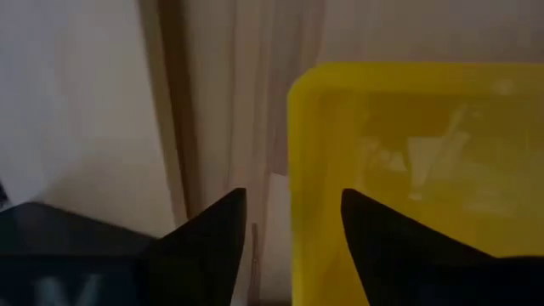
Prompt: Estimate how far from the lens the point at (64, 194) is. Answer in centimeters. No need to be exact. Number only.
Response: 24

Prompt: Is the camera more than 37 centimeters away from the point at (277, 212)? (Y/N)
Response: N.

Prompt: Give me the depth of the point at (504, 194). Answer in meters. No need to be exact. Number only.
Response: 0.14

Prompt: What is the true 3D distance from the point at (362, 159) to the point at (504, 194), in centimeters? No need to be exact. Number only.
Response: 7

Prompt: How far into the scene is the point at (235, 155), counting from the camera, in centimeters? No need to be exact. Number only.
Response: 20

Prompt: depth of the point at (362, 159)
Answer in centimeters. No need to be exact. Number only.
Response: 16

